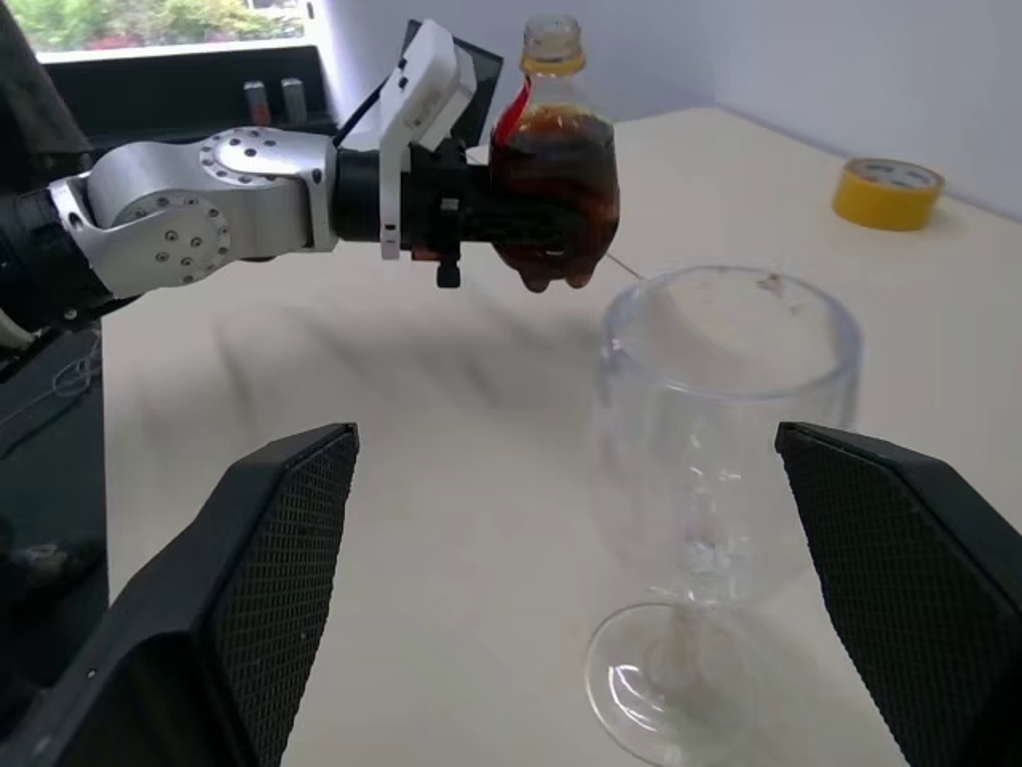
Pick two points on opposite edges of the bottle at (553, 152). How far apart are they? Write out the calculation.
Real size ≈ 6.3 cm
Endpoints: (491, 157), (614, 149)
Size in pixels = √((614 - 491)² + (157 - 149)²) = 123 px
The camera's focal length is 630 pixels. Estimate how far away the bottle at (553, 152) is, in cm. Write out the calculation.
Depth = focal length × real size / size in pixels = 630 × 6.3 / 123 = 32.3 cm
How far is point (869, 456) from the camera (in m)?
0.081
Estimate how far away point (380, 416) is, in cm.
37.6
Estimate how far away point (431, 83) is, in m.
0.287
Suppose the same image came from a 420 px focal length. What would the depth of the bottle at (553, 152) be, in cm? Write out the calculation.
Depth = focal length × real size / size in pixels = 420 × 6.3 / 123 = 21.5 cm
